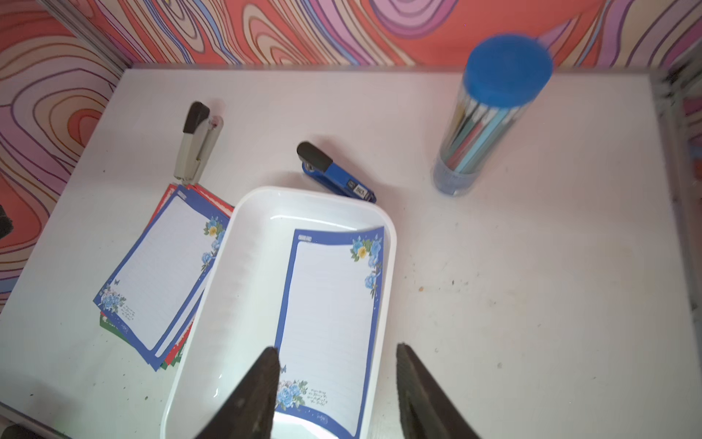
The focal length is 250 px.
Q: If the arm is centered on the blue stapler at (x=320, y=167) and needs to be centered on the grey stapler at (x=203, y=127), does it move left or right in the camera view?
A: Left.
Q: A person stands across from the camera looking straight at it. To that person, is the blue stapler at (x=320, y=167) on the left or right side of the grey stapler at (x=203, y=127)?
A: Left.
